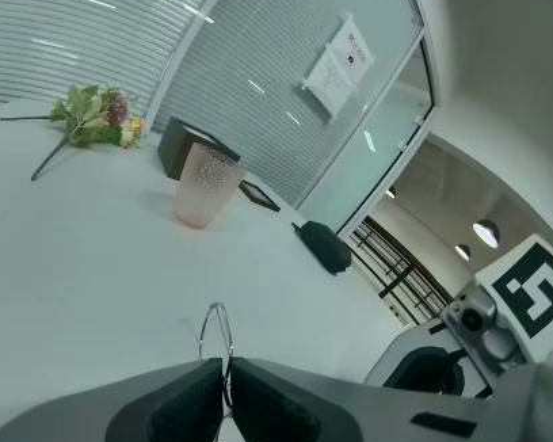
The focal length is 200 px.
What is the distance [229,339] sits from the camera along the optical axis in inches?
5.75

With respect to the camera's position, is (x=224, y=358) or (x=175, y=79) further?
(x=175, y=79)

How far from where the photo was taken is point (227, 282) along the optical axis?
0.207 meters

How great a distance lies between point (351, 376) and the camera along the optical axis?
0.671ft

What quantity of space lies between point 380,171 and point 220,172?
2235mm

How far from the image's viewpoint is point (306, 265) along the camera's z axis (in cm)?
40.7

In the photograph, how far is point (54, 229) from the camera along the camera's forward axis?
0.112 metres

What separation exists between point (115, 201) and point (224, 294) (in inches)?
6.88

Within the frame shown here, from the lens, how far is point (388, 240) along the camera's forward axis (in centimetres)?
229.2

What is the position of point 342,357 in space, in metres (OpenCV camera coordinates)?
(0.091, 0.165, 0.225)

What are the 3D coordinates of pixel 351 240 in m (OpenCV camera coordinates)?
(1.269, 0.302, 3.475)

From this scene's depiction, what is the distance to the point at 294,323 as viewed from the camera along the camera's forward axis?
224 mm

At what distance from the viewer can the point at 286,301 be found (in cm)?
25.1

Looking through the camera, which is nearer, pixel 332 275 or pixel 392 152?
pixel 332 275

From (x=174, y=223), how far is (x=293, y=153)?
1046mm

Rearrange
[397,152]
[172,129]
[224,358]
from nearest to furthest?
[224,358]
[172,129]
[397,152]

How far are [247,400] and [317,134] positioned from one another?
1305mm

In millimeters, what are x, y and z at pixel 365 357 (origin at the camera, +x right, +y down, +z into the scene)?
(141, 190, 259)

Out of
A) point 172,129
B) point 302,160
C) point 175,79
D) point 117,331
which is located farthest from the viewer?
point 302,160

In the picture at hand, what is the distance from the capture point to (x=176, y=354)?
4.17 inches

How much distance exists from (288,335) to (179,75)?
85.5 centimetres

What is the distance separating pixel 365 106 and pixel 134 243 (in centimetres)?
154.6

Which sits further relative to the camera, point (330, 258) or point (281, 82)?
point (281, 82)
